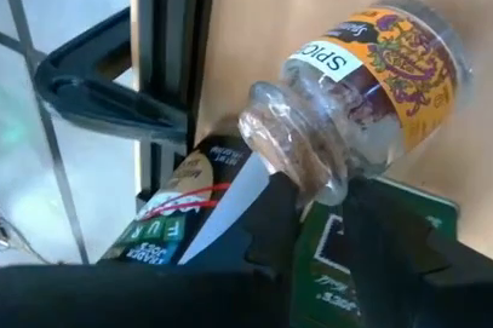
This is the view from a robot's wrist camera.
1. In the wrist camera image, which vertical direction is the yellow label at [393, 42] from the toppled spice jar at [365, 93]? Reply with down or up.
Up
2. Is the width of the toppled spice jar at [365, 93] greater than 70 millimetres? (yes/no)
No
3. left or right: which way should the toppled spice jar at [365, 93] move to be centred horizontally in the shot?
Left
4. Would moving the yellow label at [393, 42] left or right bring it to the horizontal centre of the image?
Left
